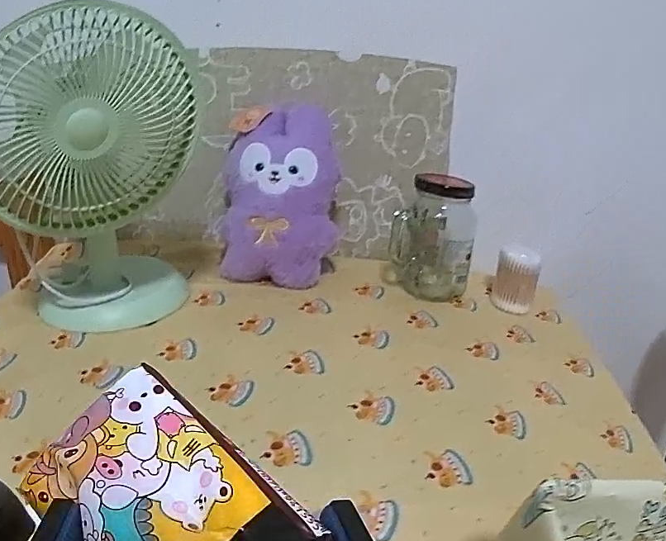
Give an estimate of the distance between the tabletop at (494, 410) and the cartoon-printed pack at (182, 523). That's roughly 36.8 cm.
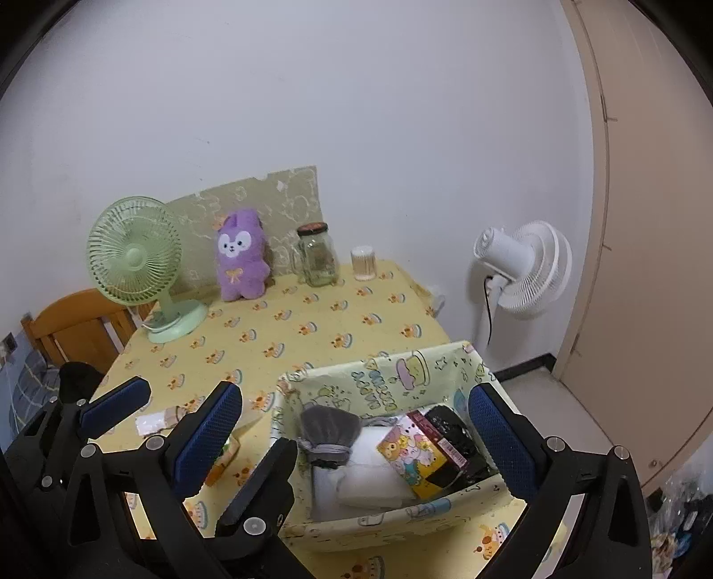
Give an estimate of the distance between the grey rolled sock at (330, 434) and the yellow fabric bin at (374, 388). That's roughly 6.5 cm.
